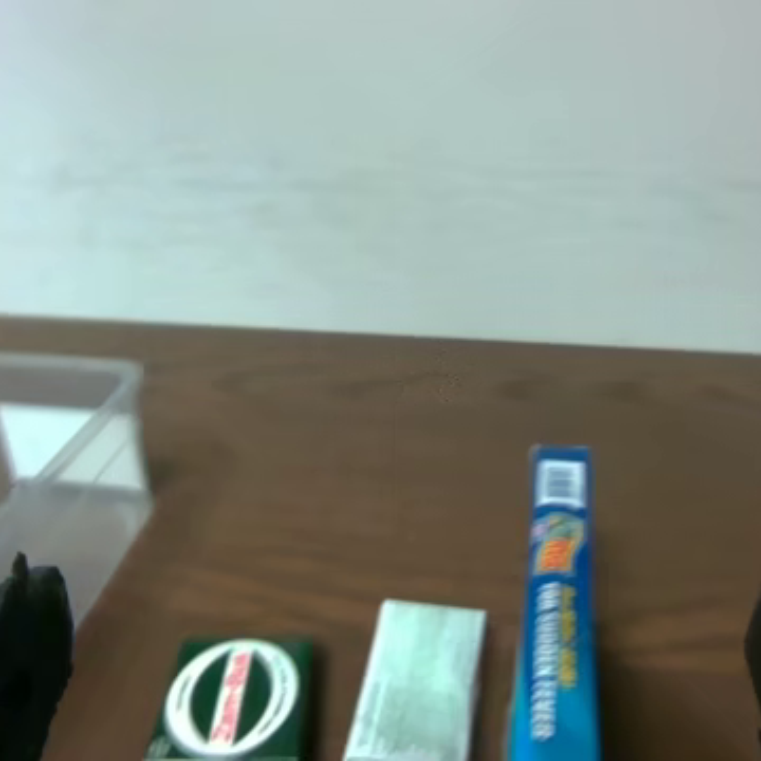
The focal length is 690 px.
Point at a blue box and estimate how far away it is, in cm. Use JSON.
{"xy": [552, 656], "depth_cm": 21.7}
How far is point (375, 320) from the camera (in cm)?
65.7
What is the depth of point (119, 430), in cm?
38.9
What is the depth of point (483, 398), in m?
0.56
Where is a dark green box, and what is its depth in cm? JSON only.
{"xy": [233, 707], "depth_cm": 29.2}
